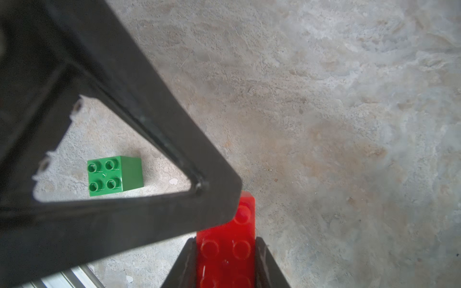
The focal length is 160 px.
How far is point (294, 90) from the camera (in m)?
0.198
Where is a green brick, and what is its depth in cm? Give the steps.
Position in the image: (114, 173)
Edge pixels: (112, 157), (117, 192)
Apparent size = √((117 − 112)² + (192 − 157)²) = 35 px
Real size ≈ 3.1 cm
Depth = focal length × real size / apparent size = 160 × 3.1 / 35 = 14.2 cm
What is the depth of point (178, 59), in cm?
20.2
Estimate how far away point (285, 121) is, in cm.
19.4
